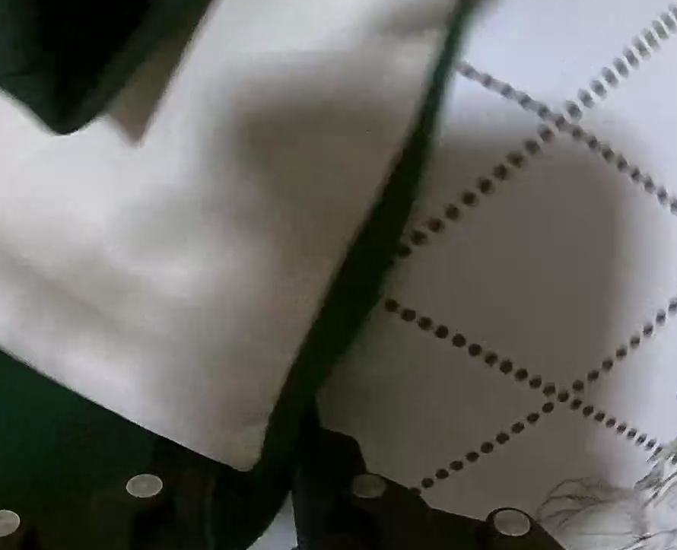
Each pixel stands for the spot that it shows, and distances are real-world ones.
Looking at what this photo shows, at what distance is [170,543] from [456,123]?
104 millimetres

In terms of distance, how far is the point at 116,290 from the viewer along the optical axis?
0.336 ft

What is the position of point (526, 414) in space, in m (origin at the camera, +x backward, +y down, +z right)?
(-0.122, 0.039, 0.054)

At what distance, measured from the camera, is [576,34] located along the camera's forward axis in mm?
94

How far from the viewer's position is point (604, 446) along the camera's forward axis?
122mm

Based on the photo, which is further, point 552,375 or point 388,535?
point 552,375

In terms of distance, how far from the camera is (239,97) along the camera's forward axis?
9.1 centimetres

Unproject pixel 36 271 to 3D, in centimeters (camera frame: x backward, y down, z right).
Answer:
(-10.2, -0.1, -7.6)

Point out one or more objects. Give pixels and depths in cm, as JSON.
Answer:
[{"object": "cream sleeve", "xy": [125, 231], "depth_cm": 10.1}, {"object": "white quilted bedspread", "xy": [643, 216], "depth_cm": 10.1}]

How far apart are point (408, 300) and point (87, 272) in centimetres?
8.0

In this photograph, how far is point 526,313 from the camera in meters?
0.115

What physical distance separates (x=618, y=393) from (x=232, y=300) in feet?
0.367

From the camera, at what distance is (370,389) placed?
124 millimetres

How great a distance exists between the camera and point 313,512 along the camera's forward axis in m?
0.074

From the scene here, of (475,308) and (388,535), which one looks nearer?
(388,535)

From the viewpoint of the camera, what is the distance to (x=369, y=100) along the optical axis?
0.095 meters

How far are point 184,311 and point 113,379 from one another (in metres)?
0.024
